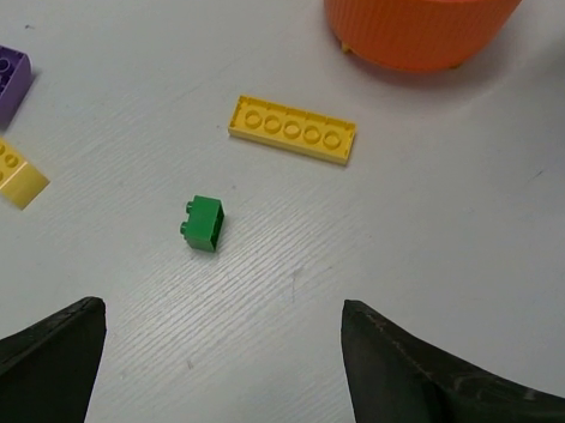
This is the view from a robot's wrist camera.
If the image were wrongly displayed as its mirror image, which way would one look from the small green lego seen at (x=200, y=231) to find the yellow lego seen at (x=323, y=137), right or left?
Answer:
Left
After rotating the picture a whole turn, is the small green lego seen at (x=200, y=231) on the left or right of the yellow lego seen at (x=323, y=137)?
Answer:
Left
